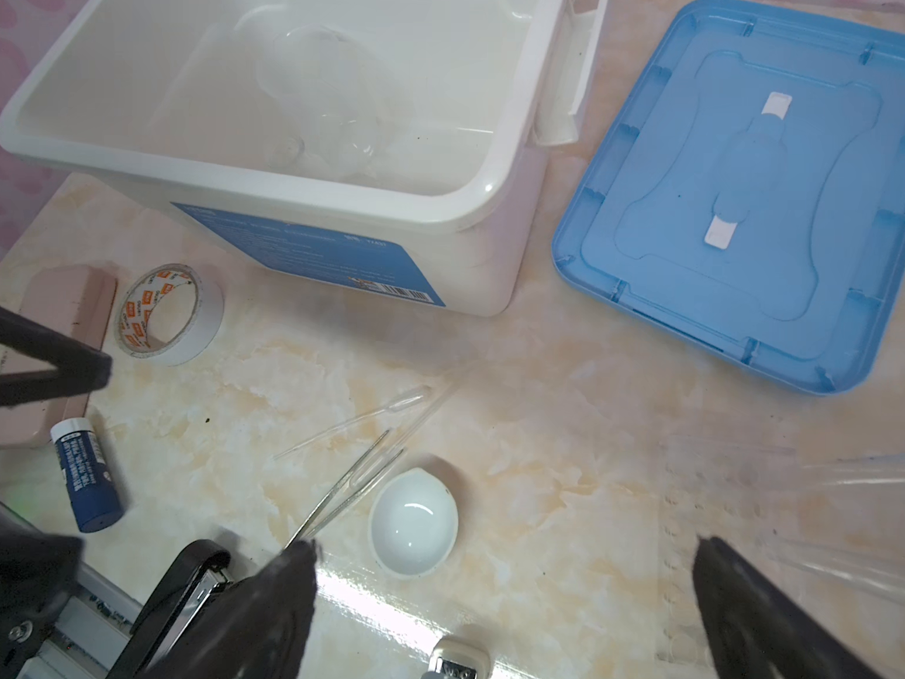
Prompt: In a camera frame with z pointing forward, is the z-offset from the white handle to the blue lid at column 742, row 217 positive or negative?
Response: positive

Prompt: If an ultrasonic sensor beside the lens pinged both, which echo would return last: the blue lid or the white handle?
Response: the blue lid

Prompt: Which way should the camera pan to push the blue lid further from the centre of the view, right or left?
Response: left

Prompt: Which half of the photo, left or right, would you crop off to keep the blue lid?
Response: left

